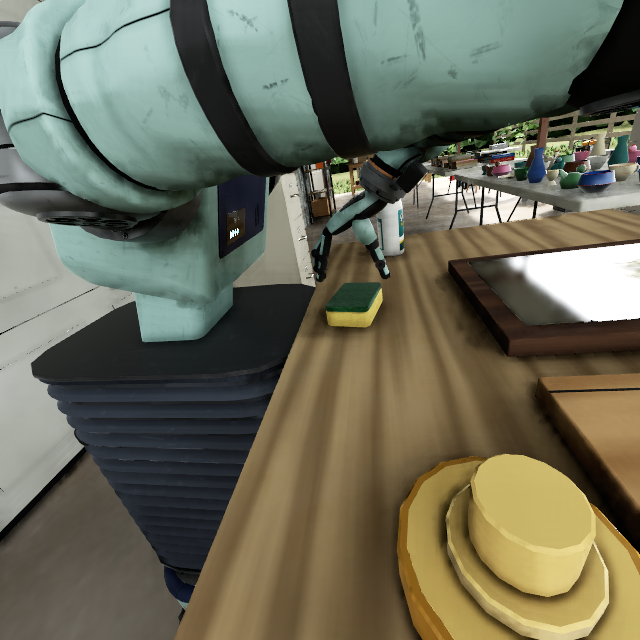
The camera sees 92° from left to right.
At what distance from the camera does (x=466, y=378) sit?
309mm

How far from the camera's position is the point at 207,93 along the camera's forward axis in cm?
11.6

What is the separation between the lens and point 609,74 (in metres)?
0.09

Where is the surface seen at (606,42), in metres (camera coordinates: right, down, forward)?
(0.080, -0.078, 0.086)

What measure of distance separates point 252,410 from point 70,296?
56.99 inches

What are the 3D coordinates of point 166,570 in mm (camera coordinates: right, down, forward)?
(-346, 564, 696)

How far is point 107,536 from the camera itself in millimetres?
1046

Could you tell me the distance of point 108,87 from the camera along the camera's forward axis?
129mm

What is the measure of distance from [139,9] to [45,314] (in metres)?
1.61

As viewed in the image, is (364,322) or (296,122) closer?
(296,122)

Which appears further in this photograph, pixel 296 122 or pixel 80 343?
pixel 80 343

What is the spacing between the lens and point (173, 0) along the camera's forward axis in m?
0.11

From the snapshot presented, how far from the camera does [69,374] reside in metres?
0.44

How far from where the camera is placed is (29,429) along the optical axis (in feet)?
3.94

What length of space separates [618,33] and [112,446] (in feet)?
2.16

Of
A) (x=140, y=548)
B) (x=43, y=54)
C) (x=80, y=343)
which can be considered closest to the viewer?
(x=43, y=54)

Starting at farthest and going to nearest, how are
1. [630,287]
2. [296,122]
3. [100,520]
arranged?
1. [100,520]
2. [630,287]
3. [296,122]

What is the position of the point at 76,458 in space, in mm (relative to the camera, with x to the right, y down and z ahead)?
(-1083, 616, 1374)

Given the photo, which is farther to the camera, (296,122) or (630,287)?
(630,287)

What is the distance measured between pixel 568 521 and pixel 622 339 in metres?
0.28

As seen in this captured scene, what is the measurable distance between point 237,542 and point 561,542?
18.2 cm

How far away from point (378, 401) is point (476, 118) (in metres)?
0.24

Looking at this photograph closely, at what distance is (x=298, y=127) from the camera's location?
121 mm
